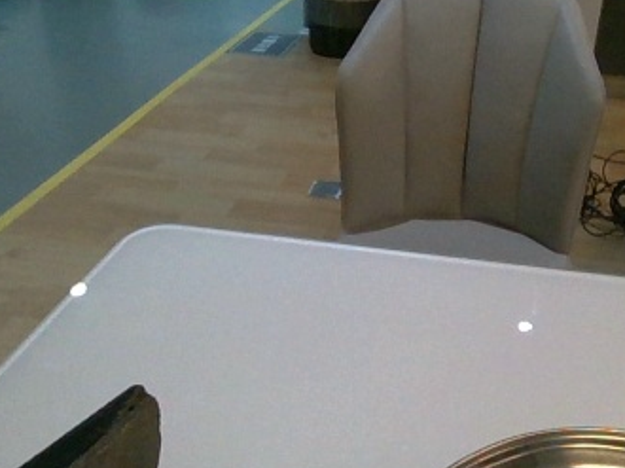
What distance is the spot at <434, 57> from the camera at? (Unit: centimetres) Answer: 140.0 cm or so.
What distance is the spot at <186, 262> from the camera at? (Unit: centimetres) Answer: 83.3 cm or so.
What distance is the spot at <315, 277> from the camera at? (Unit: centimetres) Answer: 79.7 cm or so.
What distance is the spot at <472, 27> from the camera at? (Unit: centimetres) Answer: 137.7 cm or so.
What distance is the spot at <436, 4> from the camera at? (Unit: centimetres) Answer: 137.0 cm or so.
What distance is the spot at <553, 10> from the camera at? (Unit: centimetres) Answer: 129.0 cm or so.
